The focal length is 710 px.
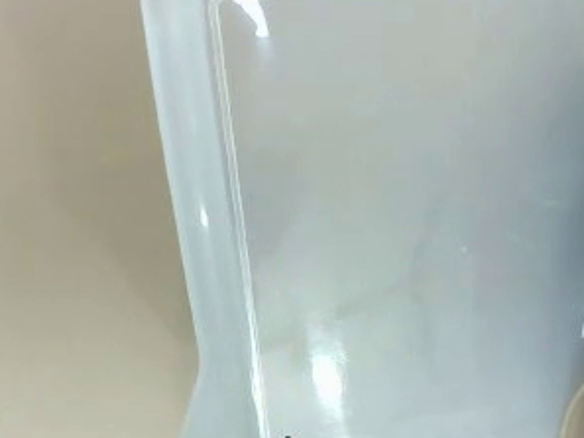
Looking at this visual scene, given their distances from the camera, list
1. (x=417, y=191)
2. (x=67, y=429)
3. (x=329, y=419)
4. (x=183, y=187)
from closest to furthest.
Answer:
(x=183, y=187)
(x=417, y=191)
(x=329, y=419)
(x=67, y=429)

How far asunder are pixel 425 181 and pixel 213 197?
0.332 feet

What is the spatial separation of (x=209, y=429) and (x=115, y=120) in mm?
132

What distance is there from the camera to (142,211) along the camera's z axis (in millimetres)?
232

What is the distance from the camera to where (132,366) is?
258 mm

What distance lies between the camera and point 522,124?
198 mm

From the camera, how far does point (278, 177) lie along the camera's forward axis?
0.20 m

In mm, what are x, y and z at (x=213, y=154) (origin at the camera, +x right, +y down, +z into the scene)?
(-12, -10, 111)

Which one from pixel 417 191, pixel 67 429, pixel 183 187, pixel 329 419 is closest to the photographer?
pixel 183 187

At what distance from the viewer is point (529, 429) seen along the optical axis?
0.25 m

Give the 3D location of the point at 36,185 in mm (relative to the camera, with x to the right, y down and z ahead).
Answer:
(-85, -12, 228)

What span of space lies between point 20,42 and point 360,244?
0.12 m

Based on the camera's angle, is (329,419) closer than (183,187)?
No

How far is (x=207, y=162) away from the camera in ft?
0.36

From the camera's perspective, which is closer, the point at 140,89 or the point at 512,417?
the point at 140,89

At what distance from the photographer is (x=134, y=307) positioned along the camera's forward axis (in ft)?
0.81

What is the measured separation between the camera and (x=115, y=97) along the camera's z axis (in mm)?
215

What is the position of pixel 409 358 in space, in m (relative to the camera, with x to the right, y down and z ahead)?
(0.038, 0.044, 0.224)

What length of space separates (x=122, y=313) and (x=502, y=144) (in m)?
0.14

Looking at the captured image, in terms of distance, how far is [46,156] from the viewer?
223 mm

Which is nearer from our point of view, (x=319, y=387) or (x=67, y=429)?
(x=319, y=387)

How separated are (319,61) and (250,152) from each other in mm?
31
